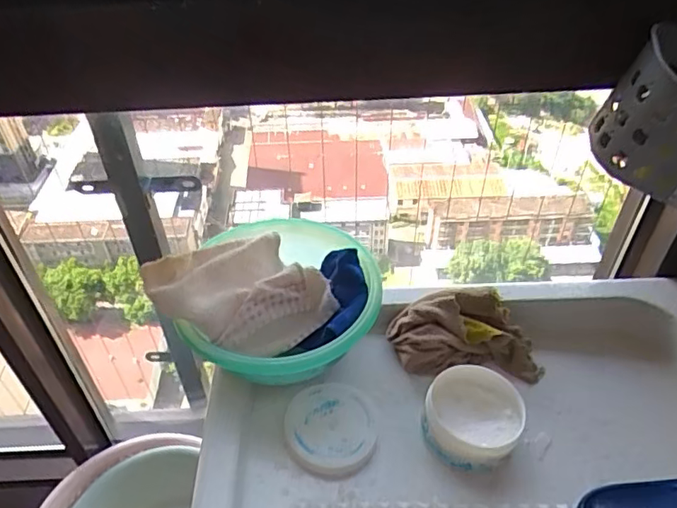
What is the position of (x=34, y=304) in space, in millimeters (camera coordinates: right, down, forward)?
(-439, 73, 794)

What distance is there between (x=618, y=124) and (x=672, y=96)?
0.180 feet

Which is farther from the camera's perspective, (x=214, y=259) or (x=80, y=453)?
(x=80, y=453)

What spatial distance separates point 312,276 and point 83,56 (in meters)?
0.43

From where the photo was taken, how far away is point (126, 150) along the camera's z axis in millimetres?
759

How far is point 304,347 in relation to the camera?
559 mm

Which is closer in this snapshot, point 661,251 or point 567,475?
point 567,475

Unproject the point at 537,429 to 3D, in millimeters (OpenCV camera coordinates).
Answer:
(212, 186, 601)

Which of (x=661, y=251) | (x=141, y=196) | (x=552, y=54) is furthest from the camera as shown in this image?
(x=141, y=196)

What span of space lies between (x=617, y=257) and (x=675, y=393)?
0.691 feet

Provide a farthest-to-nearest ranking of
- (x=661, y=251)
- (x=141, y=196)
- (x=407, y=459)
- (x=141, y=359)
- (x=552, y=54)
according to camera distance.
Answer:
1. (x=141, y=359)
2. (x=141, y=196)
3. (x=661, y=251)
4. (x=407, y=459)
5. (x=552, y=54)

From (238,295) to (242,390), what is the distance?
0.10m

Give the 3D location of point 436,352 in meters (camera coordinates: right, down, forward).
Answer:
(0.110, 0.112, 0.639)

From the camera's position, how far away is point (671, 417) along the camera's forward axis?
598mm

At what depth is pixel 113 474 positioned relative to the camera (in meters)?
0.97

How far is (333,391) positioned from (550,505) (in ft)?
0.77

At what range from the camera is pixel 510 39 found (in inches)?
18.52

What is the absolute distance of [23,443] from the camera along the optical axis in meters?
1.03

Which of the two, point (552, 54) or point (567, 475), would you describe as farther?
point (567, 475)

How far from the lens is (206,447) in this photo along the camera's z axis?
55.1 centimetres

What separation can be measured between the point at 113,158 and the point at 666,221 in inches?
28.50

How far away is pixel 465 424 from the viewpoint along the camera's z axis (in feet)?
1.87

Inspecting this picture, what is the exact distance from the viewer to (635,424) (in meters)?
0.60
